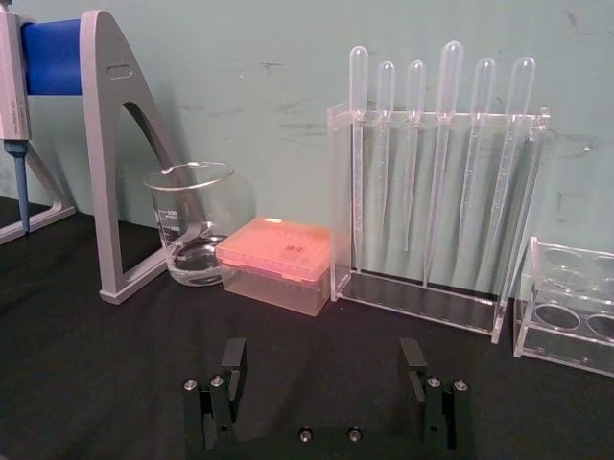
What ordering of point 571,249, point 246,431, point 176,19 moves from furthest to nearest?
point 176,19 > point 571,249 > point 246,431

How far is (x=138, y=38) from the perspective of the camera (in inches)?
17.01

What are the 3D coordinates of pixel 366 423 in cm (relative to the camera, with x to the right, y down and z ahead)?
(4.3, 13.4, 26.0)

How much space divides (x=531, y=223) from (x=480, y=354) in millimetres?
125

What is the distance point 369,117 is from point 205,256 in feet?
0.72

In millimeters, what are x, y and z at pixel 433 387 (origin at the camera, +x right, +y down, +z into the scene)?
(46, 57, 135)

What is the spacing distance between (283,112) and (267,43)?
0.07 meters

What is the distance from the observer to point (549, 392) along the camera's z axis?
0.27 m

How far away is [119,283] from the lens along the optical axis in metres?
0.39

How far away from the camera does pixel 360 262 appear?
41.2 cm

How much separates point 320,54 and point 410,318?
0.26 metres

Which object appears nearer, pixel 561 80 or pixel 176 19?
pixel 561 80

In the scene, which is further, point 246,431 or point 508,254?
point 508,254

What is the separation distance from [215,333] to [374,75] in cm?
27.5

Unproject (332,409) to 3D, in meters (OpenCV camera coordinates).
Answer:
(0.020, 0.129, 0.271)

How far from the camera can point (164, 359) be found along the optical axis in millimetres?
321

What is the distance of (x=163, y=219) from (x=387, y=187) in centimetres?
22.7

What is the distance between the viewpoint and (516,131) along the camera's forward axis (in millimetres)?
275

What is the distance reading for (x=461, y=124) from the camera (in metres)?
0.29

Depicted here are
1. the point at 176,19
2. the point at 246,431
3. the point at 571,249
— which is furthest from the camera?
the point at 176,19

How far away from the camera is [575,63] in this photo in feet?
0.90

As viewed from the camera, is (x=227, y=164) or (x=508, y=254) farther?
(x=227, y=164)

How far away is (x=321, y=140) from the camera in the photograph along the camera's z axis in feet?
1.27
